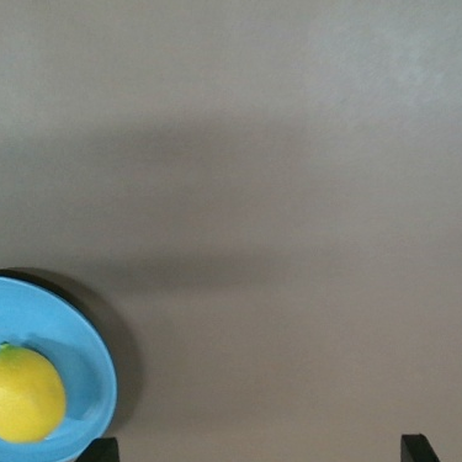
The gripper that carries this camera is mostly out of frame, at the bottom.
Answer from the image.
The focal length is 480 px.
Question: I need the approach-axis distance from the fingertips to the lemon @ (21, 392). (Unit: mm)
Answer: 226

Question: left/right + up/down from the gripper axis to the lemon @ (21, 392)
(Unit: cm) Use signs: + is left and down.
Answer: +21.4, +7.0

